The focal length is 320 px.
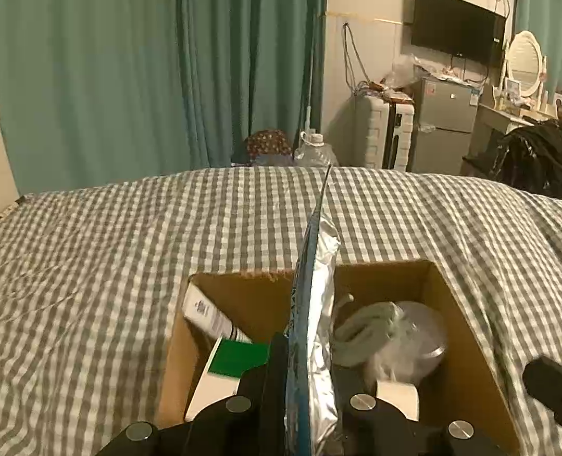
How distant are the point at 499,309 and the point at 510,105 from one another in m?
2.149

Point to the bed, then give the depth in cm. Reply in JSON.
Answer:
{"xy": [73, 299], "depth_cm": 34.0}

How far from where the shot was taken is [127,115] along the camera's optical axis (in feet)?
3.985

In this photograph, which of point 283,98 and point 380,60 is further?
point 283,98

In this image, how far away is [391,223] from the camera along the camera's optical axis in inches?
18.00

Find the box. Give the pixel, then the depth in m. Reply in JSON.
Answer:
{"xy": [467, 372], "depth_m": 0.191}

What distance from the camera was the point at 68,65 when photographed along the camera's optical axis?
0.747 m

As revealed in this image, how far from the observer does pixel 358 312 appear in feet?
0.815

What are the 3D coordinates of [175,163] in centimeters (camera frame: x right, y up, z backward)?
(-65.0, 40.7, -188.9)

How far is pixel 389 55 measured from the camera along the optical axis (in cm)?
181.9

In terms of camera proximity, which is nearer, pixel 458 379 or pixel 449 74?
pixel 458 379

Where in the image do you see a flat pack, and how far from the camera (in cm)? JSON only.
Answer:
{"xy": [315, 320], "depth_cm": 8.2}

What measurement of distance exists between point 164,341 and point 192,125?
79.93 inches

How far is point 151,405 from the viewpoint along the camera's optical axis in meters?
0.241

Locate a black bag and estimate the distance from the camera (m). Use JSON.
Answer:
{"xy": [537, 159], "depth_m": 1.005}

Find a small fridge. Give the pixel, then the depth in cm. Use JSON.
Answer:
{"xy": [443, 125], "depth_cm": 168.3}

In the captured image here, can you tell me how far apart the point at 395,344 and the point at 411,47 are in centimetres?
217.2

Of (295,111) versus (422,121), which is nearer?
(422,121)

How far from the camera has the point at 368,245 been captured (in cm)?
42.3

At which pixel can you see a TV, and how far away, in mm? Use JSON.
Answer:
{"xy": [459, 26], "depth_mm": 1609}

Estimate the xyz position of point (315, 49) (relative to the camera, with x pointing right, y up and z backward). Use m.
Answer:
(0.211, 1.188, -1.879)

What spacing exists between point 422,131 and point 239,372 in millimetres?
1851

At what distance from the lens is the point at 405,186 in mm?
539
